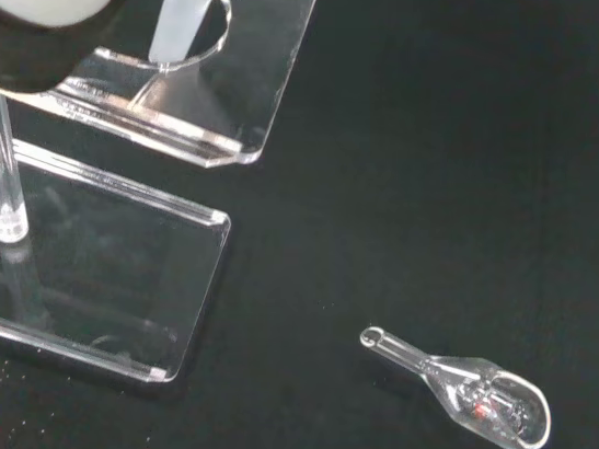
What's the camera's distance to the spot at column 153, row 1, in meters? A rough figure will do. Its depth is about 0.43 meters.
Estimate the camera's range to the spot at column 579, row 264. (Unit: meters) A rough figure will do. I'd say 0.42 meters.
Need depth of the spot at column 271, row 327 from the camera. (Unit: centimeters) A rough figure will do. It's about 35 centimeters away.
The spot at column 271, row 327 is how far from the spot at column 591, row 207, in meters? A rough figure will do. About 0.24 meters apart.
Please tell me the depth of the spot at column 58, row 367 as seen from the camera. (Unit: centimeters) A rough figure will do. 31 centimeters or so.
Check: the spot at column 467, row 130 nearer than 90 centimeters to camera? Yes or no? Yes.
